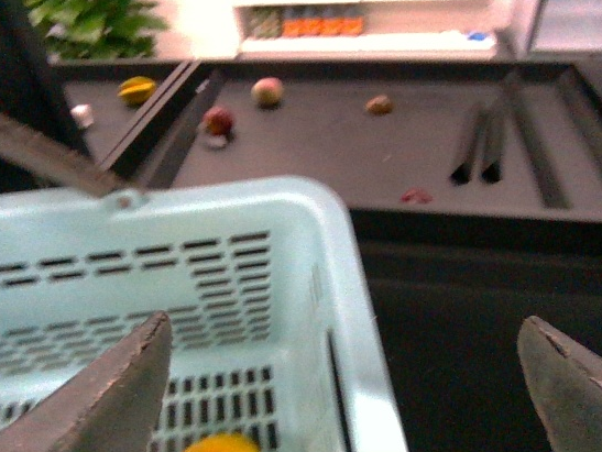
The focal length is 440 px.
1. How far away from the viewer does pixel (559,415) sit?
9 cm
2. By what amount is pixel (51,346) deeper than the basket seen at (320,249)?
10 cm
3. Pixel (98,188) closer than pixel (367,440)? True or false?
false
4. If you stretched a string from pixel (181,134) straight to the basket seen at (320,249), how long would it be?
104 cm
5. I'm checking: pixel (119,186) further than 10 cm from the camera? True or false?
true
